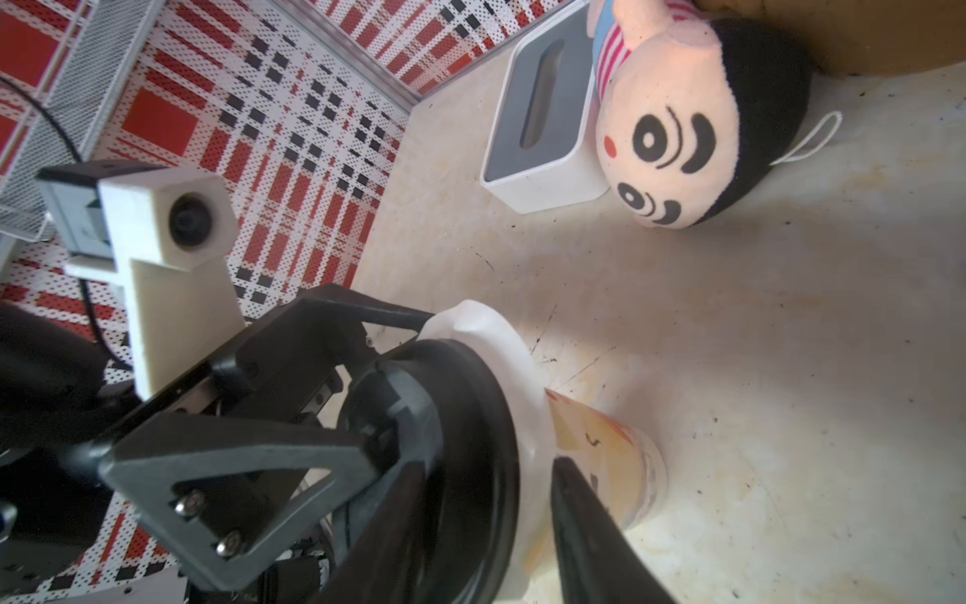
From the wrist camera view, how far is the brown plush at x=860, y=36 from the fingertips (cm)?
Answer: 27.1 centimeters.
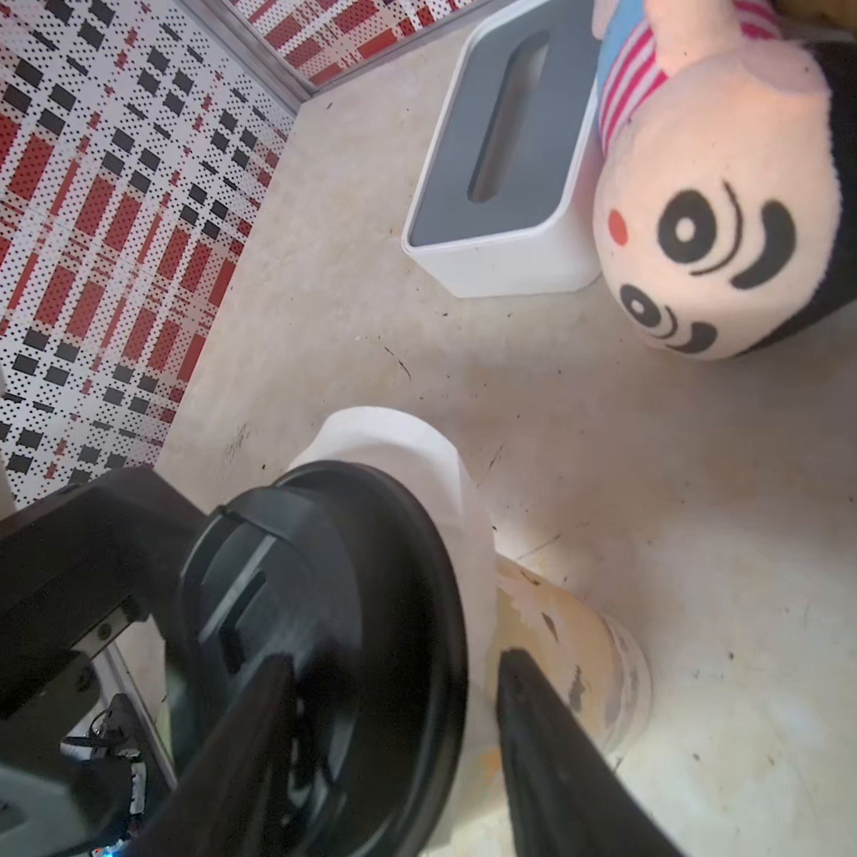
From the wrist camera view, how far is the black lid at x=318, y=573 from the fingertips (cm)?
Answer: 2.7 centimeters.
